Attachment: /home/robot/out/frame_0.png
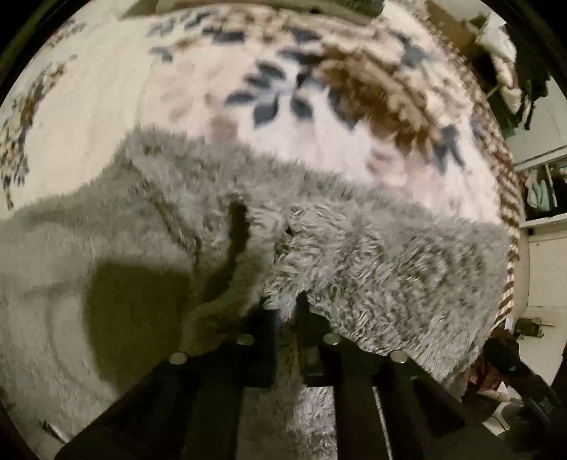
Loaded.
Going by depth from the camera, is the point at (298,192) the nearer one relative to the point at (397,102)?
yes

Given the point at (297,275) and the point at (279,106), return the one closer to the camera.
the point at (297,275)

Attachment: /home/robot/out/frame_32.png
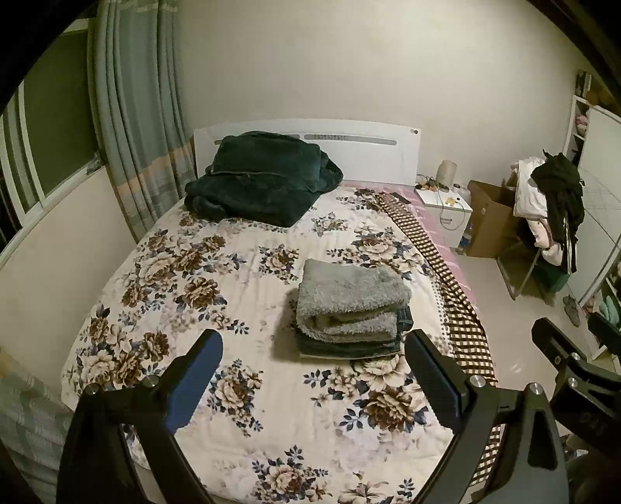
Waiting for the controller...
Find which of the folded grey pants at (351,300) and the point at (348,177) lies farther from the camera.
the point at (348,177)

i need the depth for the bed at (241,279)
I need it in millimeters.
916 mm

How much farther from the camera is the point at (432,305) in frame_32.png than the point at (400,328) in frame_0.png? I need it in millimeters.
675 mm

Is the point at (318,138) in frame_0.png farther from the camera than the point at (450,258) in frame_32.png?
no

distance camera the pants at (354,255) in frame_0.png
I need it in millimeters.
136 mm

